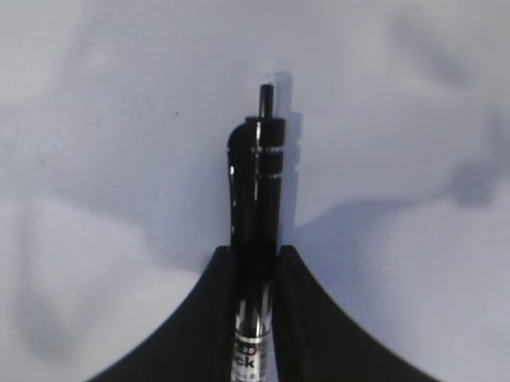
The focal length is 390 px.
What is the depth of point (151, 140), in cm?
11.5
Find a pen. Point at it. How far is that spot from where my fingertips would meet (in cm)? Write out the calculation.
Where the fingertips would meet: pixel (252, 257), depth ≈ 12.1 cm
Pen: pixel (256, 143), depth ≈ 10.5 cm
Forward = object depth − fingertip depth = 10.5 − 12.1 = -1.6 cm
Right of the fingertips ≈ 0.1 cm
Down from the fingertips ≈ -3.4 cm
Total distance = √(forward² + right² + down²) = √((-1.6)² + 0.1² + (-3.4)²) = 3.8 cm
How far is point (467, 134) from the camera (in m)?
0.11
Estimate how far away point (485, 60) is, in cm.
10.8
